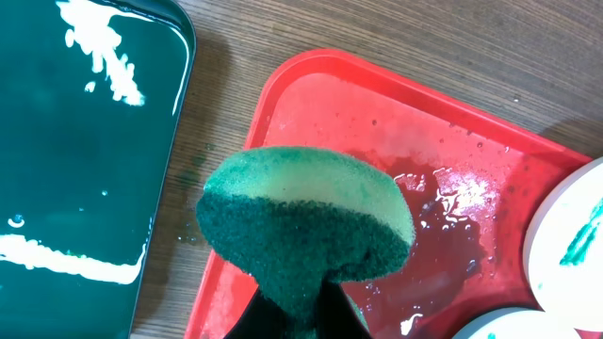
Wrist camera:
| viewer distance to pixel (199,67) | 8 in |
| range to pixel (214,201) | 3 in |
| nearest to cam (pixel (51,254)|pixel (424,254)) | Pixel (51,254) |
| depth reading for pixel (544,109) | 11 in |
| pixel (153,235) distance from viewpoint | 9 in |
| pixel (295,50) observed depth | 9 in |
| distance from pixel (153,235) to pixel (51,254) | 3 in |
